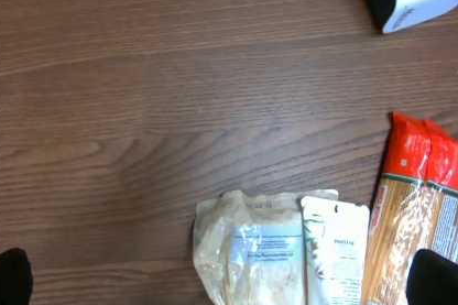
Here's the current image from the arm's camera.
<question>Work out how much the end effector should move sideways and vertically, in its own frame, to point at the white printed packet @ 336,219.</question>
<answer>Right by 11.6 cm; down by 14.1 cm.</answer>
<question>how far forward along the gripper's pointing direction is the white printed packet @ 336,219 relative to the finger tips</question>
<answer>About 20.1 cm.</answer>
